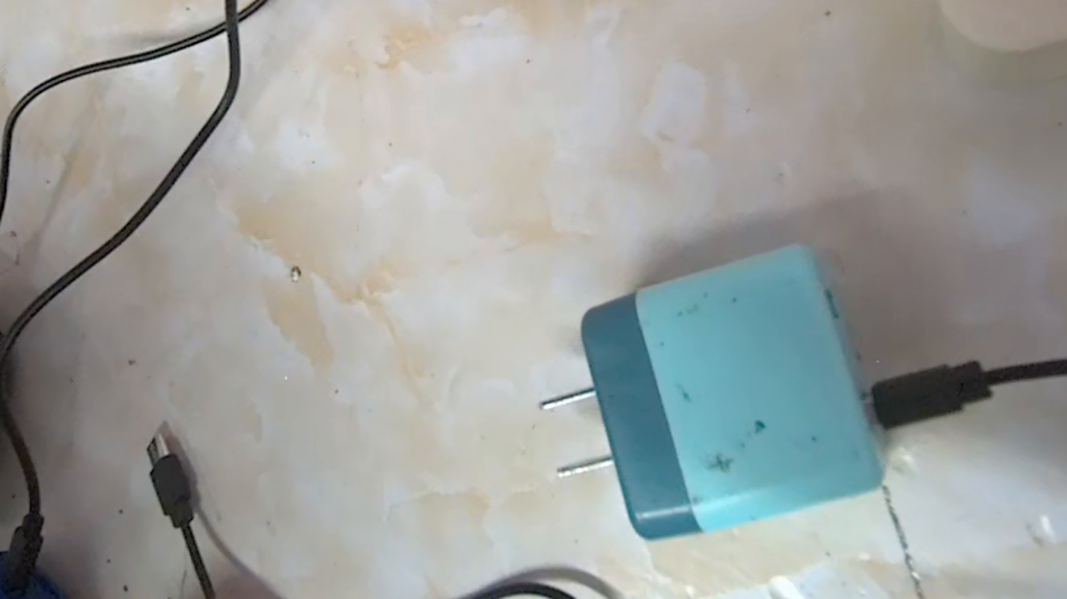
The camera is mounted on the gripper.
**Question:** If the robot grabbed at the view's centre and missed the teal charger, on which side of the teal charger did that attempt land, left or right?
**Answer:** Left.

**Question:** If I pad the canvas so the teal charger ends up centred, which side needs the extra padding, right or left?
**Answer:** Right.

